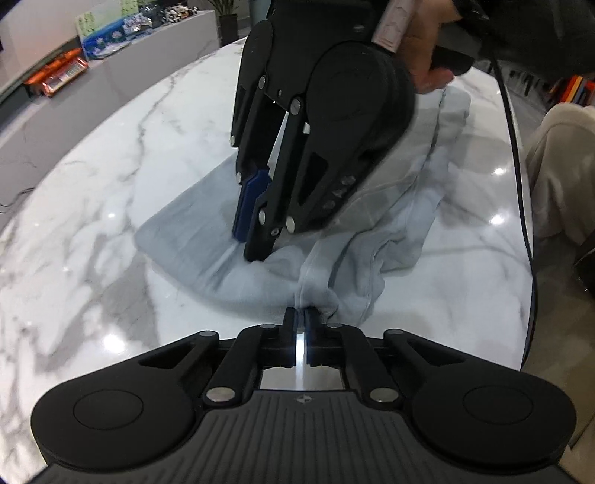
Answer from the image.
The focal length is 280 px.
1. If I'm looking through this camera, how far away is the spot at pixel (333, 302)? Reply in plain English.
The depth is 16.5 centimetres.
2. If I'm looking through this camera, how far away is the spot at pixel (470, 77)? Reply in plain English.
The depth is 43.4 centimetres.
3. If I'm looking through this camera, how far away is the spot at pixel (282, 391)? Reply in plain English.
The depth is 6.2 centimetres.
4. If I'm looking through this camera, how far away is the spot at pixel (148, 205)? Reply in plain English.
The depth is 23.2 centimetres.
